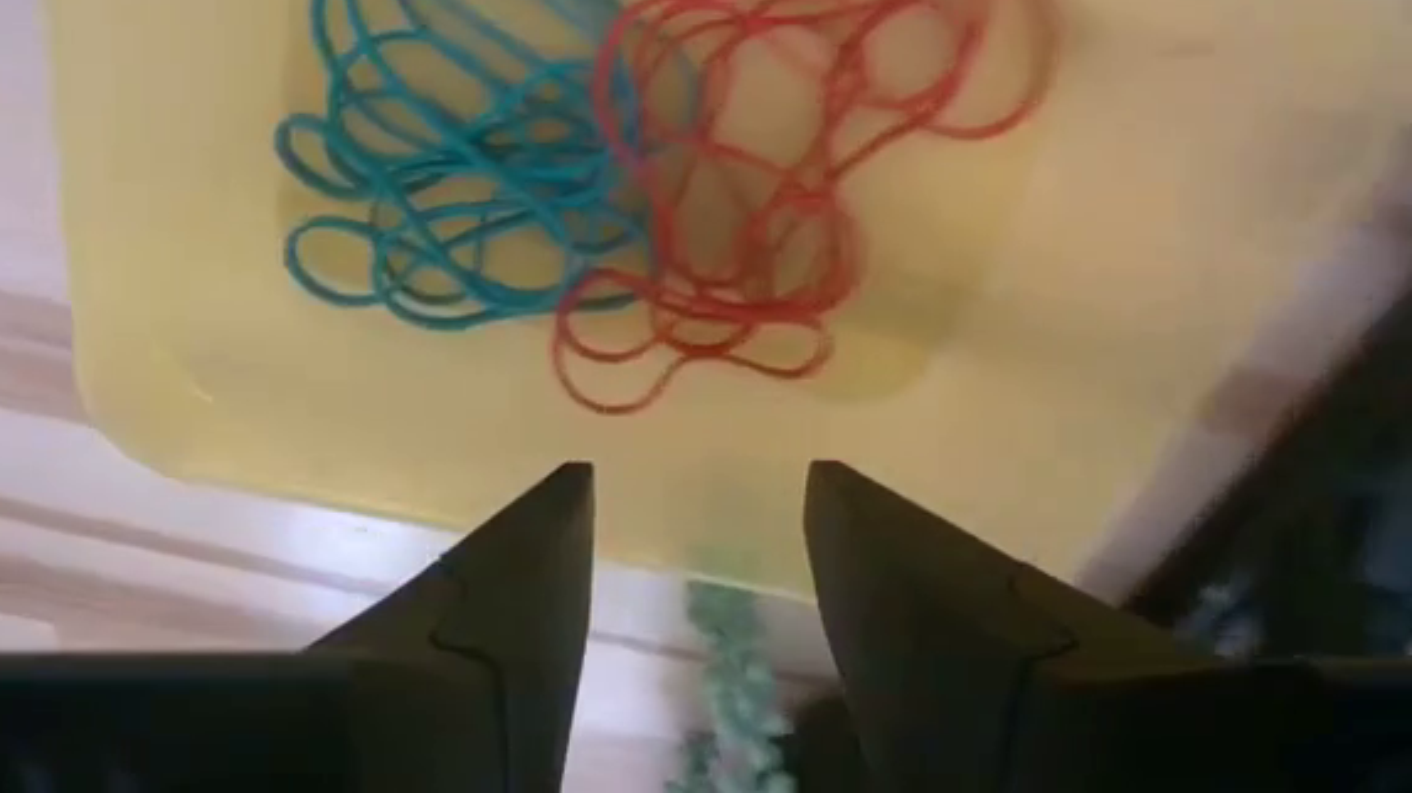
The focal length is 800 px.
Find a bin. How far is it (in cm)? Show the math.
Location: (208, 375)
Edges: (70, 251), (1331, 251)
Apparent size = 1331 - 70 = 1261 px
Real size ~ 31.3 cm
Depth = focal length * real size / apparent size = 800 * 31.3 / 1261 = 19.9 cm
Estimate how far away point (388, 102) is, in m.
0.176
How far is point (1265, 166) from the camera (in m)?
0.186
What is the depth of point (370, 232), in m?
0.189
